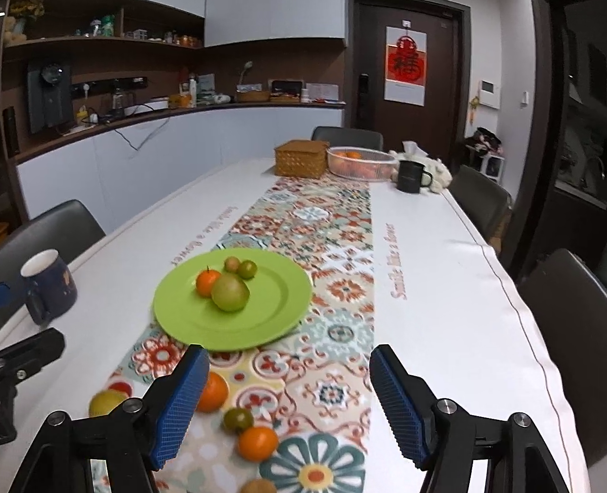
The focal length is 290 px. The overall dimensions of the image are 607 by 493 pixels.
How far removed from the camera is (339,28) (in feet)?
4.930

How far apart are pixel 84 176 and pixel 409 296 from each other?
4.017 ft

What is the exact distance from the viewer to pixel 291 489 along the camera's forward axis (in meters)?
0.175

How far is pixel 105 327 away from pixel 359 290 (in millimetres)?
381

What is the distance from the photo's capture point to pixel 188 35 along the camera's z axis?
1714mm

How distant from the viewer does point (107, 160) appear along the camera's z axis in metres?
1.011

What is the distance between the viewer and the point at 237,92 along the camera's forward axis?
196.7 cm

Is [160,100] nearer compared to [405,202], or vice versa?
[405,202]

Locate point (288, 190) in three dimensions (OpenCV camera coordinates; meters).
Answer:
(-0.042, -0.163, 0.825)

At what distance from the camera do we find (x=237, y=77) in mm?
2036

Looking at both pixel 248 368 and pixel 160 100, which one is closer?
pixel 248 368

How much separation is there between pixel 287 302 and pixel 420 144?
232.4 cm

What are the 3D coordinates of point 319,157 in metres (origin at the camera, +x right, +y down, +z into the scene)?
(0.055, -0.299, 0.930)

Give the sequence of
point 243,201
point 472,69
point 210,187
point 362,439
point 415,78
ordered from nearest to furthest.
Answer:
point 362,439 → point 243,201 → point 210,187 → point 472,69 → point 415,78

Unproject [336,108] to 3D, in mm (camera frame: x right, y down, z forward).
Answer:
(236, -959, 1815)

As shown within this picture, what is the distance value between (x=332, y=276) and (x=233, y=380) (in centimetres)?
23.6

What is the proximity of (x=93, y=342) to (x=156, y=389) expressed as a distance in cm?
33.3

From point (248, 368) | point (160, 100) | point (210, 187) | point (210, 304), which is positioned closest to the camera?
point (248, 368)

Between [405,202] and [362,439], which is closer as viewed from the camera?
[362,439]

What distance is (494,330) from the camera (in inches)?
13.72

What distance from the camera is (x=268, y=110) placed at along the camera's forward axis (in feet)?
6.182

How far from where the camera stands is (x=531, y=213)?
1457 mm

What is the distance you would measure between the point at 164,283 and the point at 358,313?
0.285m
